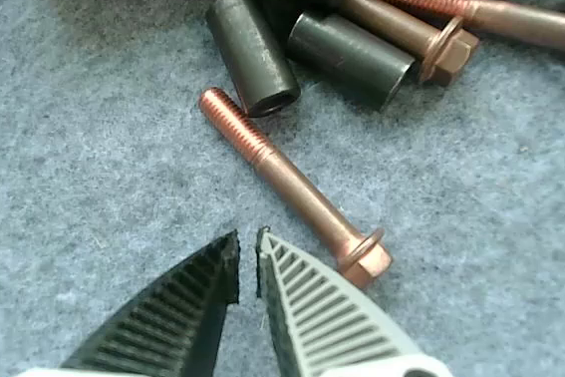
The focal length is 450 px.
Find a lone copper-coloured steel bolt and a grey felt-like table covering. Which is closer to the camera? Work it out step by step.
Lone copper-coloured steel bolt: at (290, 176), depth ≈ 12.9 cm
Grey felt-like table covering: at (67, 158), depth ≈ 15.2 cm
Depths: 12.9 < 15.2
Closer to the camera: lone copper-coloured steel bolt
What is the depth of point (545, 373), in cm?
12.2
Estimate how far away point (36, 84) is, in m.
0.16
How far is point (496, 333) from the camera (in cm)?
12.5
